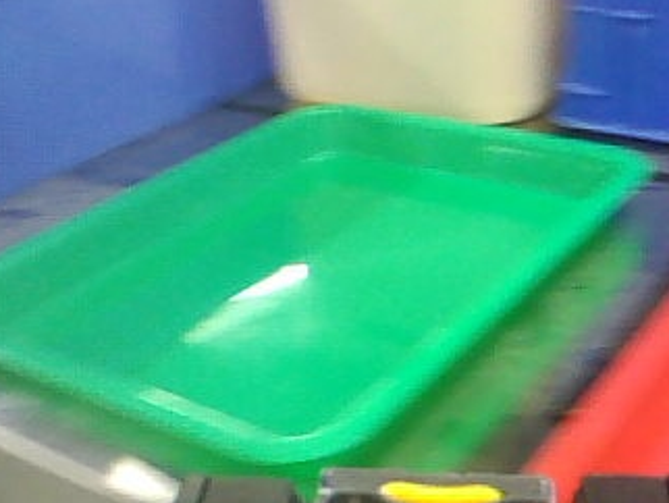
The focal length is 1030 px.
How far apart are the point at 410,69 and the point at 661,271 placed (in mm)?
274

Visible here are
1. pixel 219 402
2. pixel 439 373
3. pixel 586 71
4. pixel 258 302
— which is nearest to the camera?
pixel 439 373

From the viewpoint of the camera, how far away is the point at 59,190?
0.69 meters

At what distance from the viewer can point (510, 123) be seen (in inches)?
28.52

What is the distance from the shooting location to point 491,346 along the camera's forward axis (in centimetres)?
46.5

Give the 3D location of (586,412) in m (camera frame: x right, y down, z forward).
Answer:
(0.093, 0.060, 0.372)

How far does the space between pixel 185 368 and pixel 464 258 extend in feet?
0.53

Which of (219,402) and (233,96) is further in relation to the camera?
(233,96)

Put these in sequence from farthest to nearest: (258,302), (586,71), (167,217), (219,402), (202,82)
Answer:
(202,82) → (586,71) → (167,217) → (258,302) → (219,402)

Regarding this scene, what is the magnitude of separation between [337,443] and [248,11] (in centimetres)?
52.2

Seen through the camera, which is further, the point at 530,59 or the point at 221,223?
the point at 530,59

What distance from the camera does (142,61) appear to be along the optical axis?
2.474ft

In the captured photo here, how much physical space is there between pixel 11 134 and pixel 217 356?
0.27m

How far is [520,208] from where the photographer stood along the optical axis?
1.952 feet

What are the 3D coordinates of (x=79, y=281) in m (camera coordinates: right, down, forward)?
(-0.135, 0.017, 0.568)

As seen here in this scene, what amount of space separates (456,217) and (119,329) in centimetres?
19.9

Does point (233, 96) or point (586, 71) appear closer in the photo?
point (586, 71)

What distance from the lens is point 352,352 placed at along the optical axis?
0.48 m

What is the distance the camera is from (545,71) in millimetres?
713

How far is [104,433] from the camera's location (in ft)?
1.39

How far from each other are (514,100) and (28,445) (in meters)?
0.42

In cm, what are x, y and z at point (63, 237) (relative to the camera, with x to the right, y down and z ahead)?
(-14.3, -0.7, 56.9)

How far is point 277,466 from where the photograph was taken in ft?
1.22
